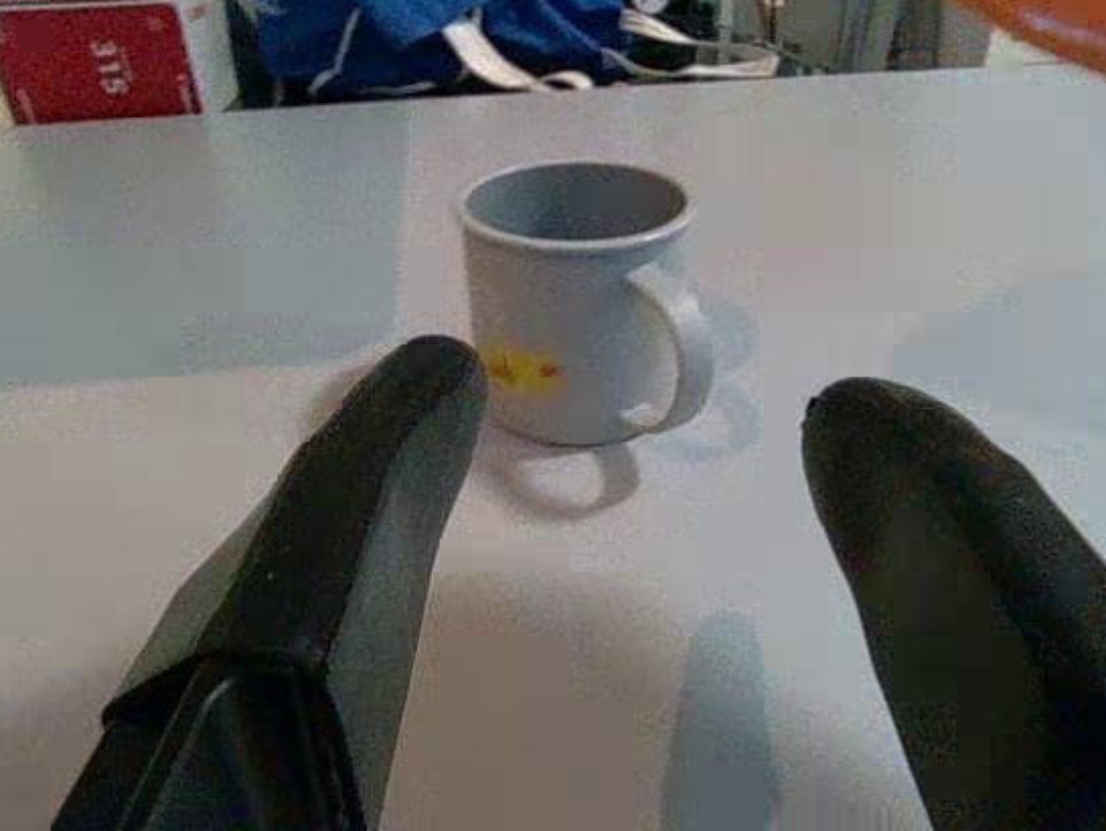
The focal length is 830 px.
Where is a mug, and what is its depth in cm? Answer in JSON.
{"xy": [580, 294], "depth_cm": 25.4}
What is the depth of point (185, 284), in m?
0.417
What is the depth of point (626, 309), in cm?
25.8
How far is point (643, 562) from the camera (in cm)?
24.5
